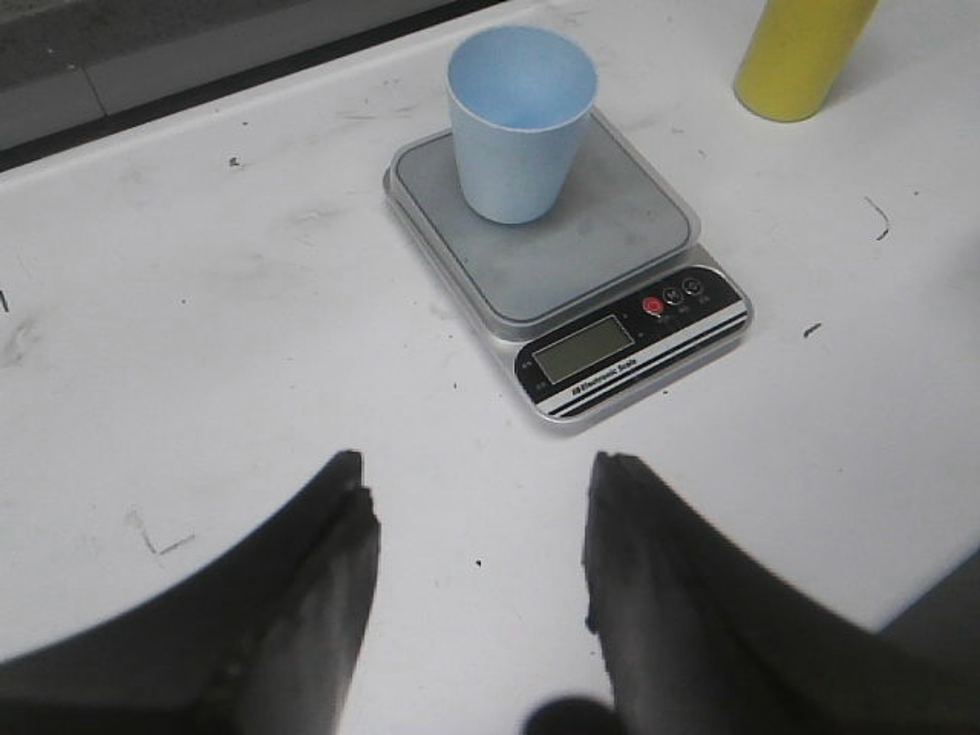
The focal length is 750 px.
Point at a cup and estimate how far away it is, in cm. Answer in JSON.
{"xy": [522, 83], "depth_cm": 40.7}
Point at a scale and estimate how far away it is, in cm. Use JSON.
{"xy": [597, 302], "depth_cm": 41.6}
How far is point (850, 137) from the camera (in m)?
0.535
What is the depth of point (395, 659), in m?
0.338
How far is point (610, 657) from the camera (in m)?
0.116
